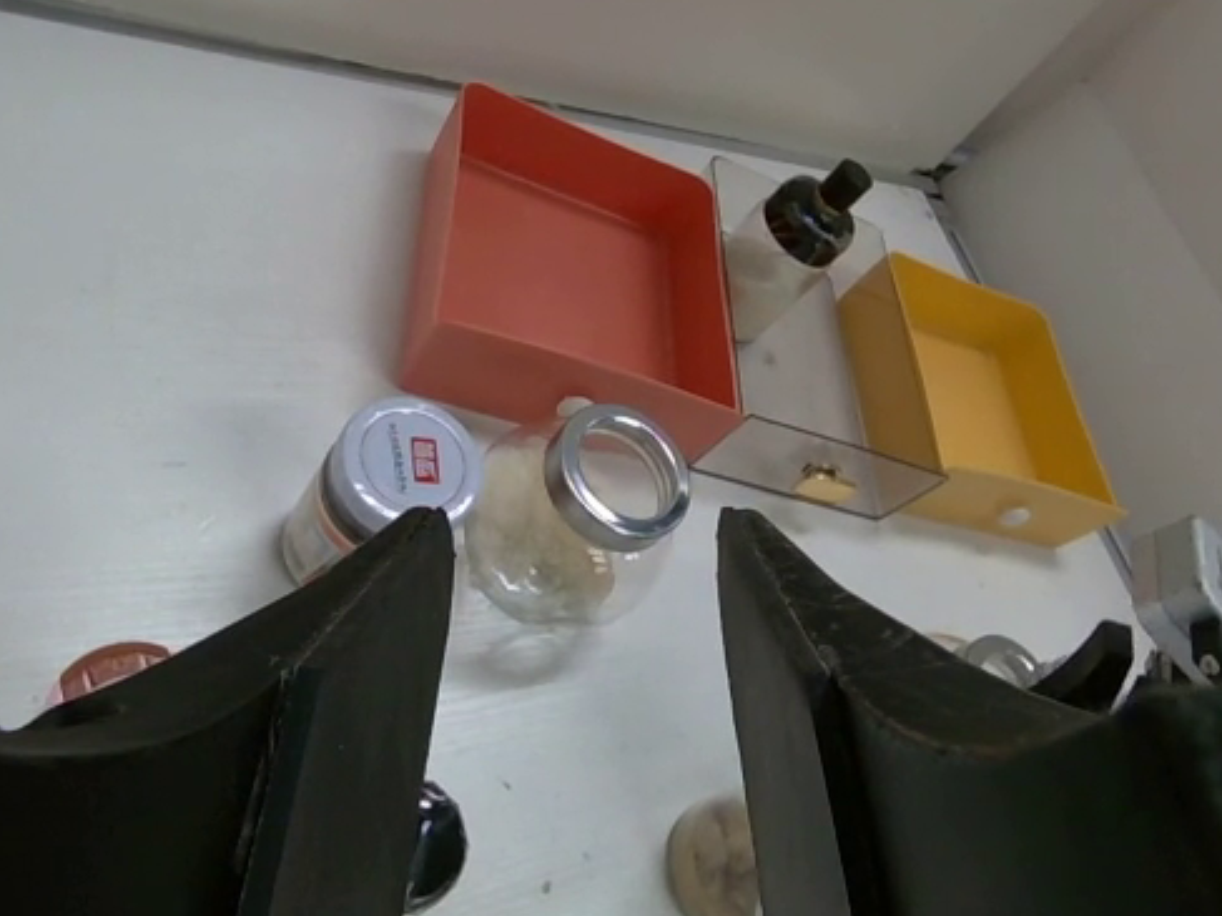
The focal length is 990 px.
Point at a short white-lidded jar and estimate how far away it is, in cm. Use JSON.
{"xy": [405, 455], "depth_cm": 39.5}
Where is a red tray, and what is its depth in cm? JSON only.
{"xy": [568, 254], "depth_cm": 64.1}
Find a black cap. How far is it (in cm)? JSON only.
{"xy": [846, 184], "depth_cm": 59.3}
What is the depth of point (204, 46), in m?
0.578
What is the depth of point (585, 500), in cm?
42.1
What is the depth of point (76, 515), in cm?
40.9
